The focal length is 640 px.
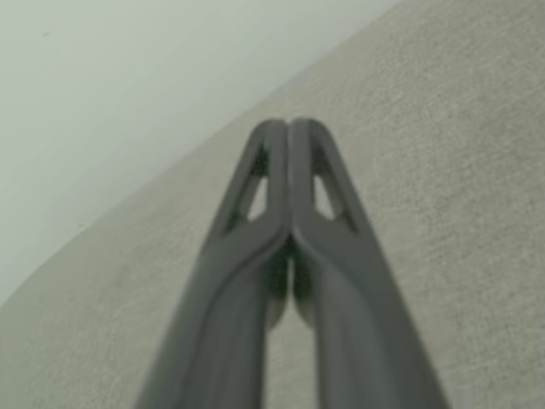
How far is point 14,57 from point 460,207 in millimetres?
643

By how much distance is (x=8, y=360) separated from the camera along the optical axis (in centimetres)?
62.0

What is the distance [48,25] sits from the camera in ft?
2.344

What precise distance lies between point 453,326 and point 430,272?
29 mm

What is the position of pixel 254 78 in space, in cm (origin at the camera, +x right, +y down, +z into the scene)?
(-2.1, -14.6, 72.5)

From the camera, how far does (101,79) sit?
758 mm

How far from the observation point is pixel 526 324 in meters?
0.226

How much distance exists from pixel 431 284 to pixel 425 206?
0.137 ft

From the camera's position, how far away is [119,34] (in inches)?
27.88

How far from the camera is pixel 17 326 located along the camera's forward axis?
66.6 centimetres

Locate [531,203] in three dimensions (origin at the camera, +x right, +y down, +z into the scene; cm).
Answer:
(10.1, -0.1, 25.0)

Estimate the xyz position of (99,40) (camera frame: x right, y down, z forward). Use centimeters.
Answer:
(-20.0, -18.9, 72.0)

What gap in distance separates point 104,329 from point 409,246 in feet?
0.918

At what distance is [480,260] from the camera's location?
0.832ft

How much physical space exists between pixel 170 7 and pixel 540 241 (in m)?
0.535

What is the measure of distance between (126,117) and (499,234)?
0.616 metres

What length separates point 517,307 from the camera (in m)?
0.232

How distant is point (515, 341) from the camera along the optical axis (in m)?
0.226
